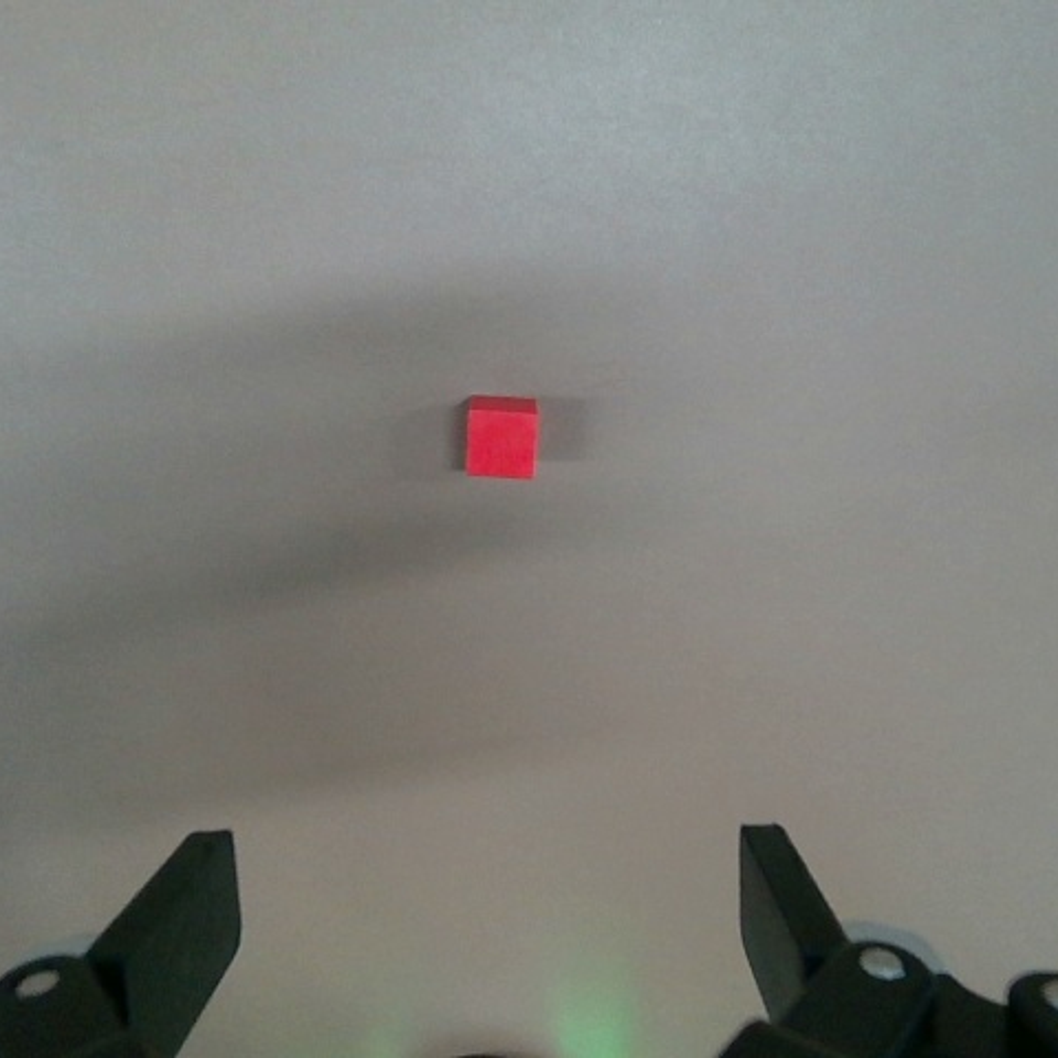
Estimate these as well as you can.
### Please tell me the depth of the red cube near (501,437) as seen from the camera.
That's 42.9 cm.

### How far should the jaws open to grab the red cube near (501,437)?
It measures about 3.6 cm.

